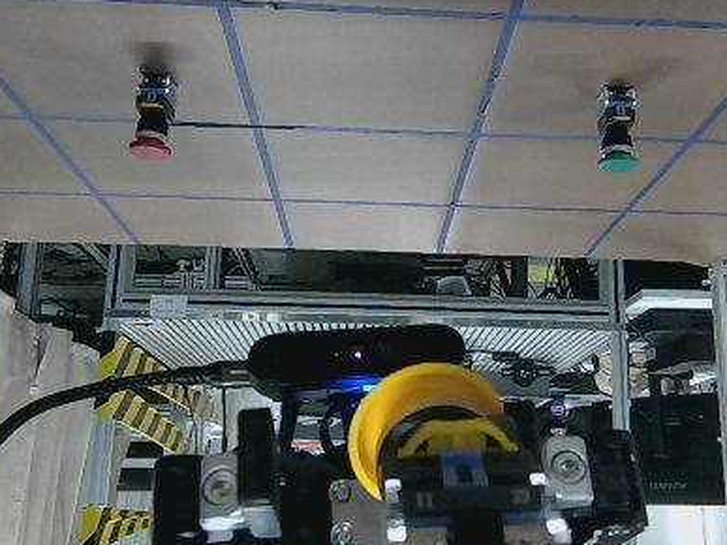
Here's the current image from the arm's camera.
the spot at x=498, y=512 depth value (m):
0.15
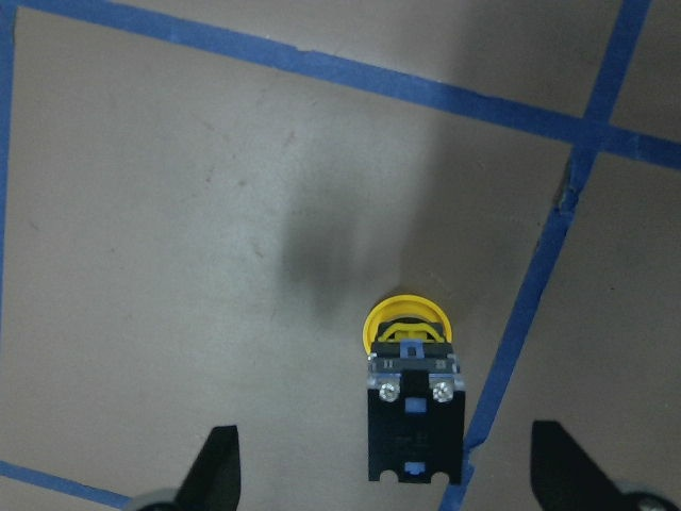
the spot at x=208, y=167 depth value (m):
0.21
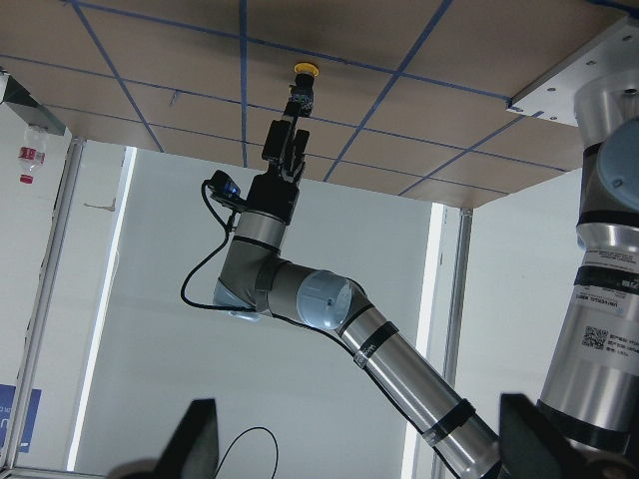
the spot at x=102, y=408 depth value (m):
2.34
